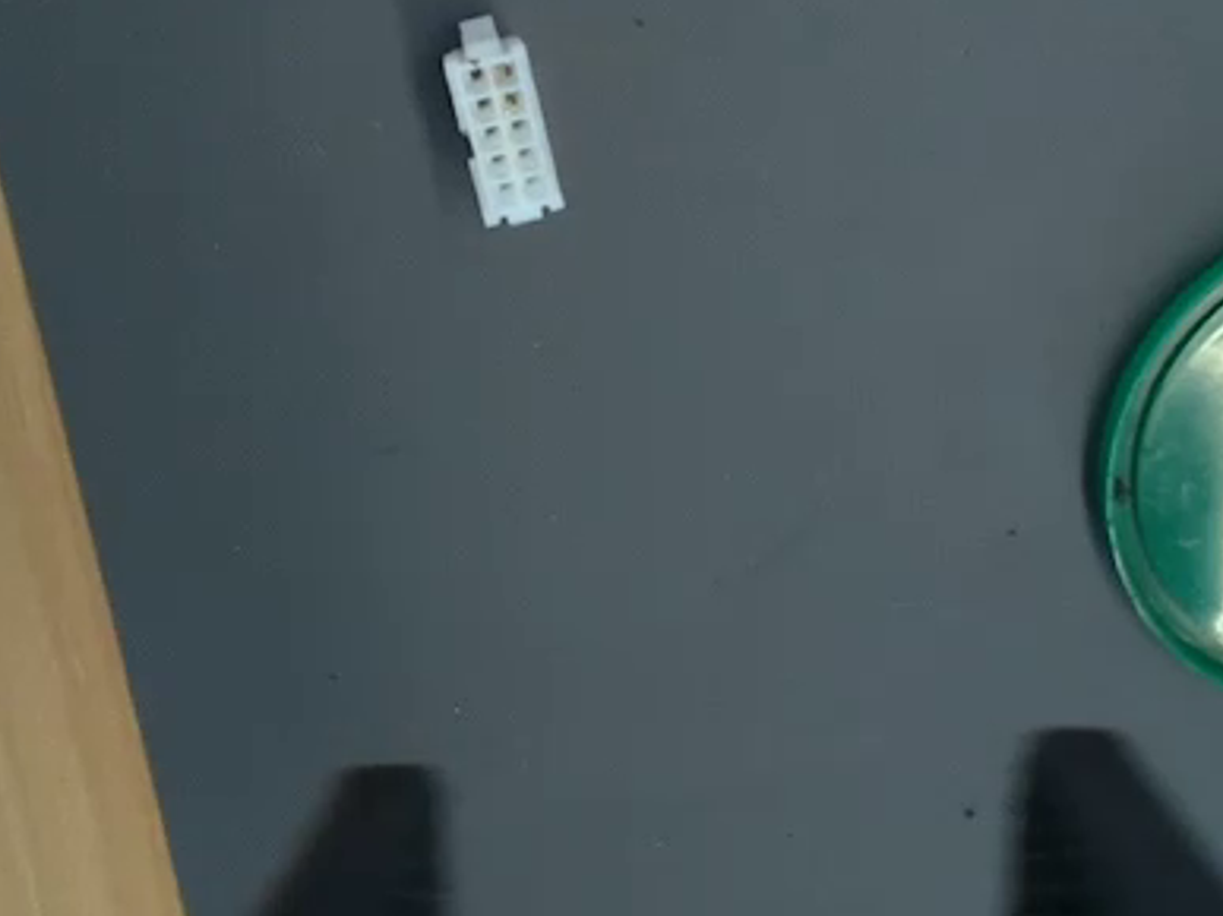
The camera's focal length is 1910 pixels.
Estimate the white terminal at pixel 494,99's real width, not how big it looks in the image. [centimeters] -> I'd estimate 1.1 centimeters.
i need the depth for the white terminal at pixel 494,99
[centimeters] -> Around 27.3 centimeters.
